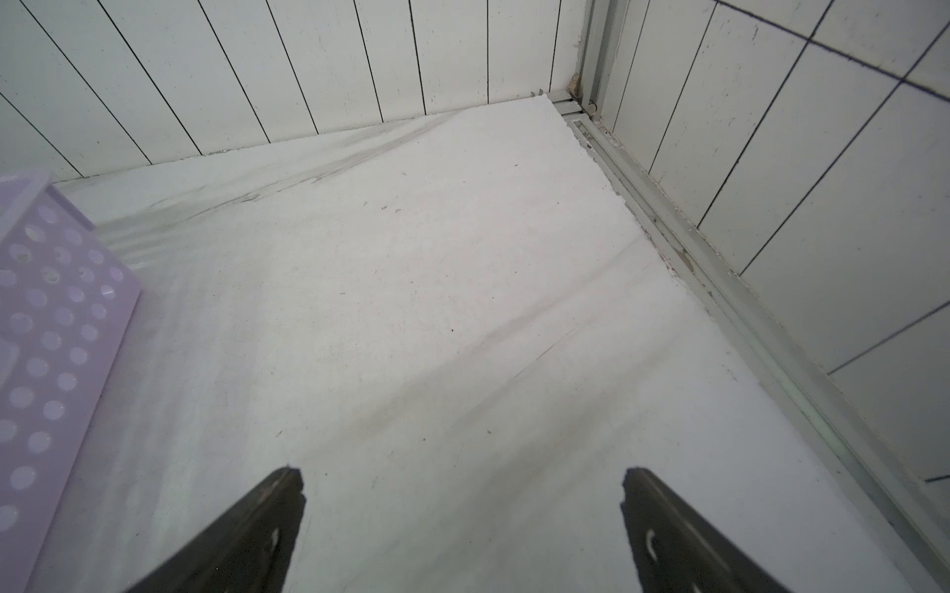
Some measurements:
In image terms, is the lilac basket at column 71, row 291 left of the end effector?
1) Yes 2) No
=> 1) Yes
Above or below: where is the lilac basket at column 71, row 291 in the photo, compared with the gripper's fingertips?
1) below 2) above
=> 2) above
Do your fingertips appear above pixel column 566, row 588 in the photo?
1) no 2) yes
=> 2) yes
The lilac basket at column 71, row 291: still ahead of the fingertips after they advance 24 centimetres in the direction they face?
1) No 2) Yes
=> 1) No
